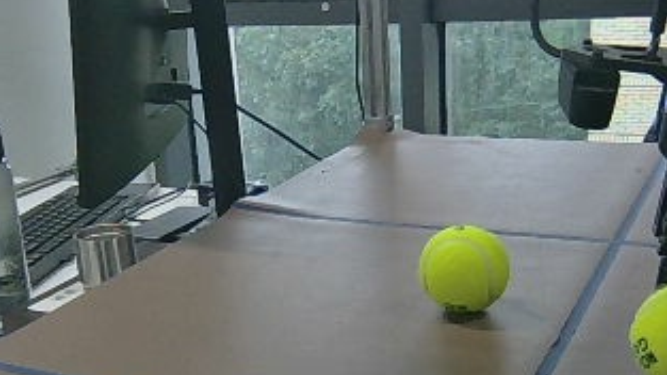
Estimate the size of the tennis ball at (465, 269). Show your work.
True size ≈ 6.6 cm
Opposite edges: (420, 269), (510, 269)
Size in pixels = 510 - 420 = 90 px
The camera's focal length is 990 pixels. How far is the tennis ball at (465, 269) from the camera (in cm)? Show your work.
Depth = focal length · true size / size in pixels = 990 · 6.6 / 90 = 72.6 cm
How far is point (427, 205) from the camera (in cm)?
104.7
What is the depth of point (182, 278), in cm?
88.1
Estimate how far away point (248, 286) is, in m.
0.846
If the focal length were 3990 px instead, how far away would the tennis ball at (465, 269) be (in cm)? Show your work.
Depth = focal length · true size / size in pixels = 3990 · 6.6 / 90 = 292.6 cm
